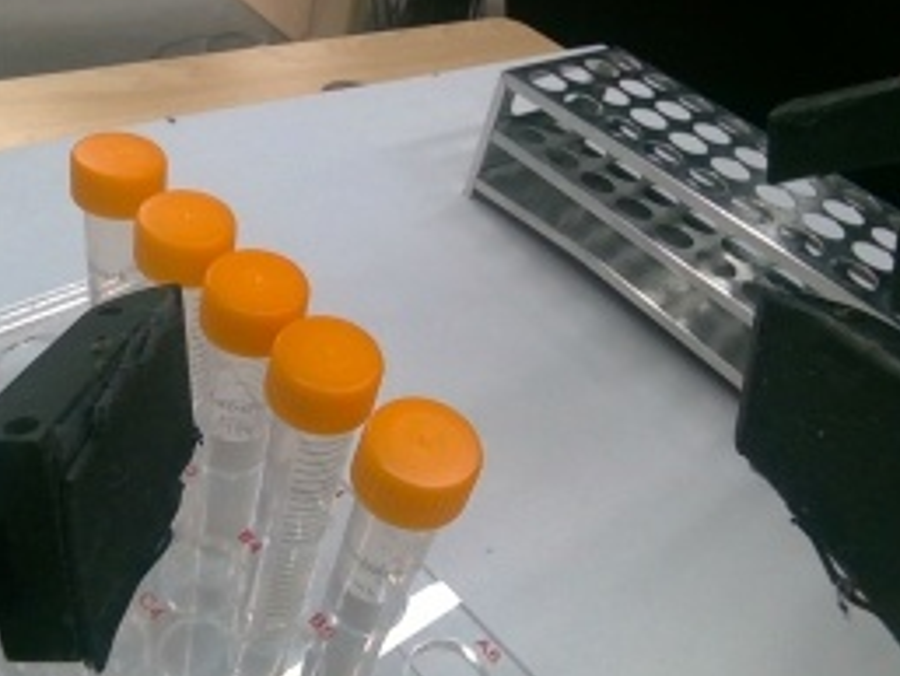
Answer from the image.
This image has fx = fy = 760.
Can you estimate how wide the orange cap seen at (418, 464) actually is in cm?

Just about 2.0 cm.

If you measured from the camera, would the orange cap seen at (418, 464) or the perforated metal rack seen at (593, 180) be closer?

The orange cap is nearer.

Give me the range from the camera to the centrifuge tube seen at (323, 373). I need it in cm.

The camera is 13.4 cm from the centrifuge tube seen at (323, 373).

Measure the straight-line distance from the perforated metal rack seen at (593, 180) to the centrifuge tube seen at (323, 373). I need it in cm.

27.7 cm

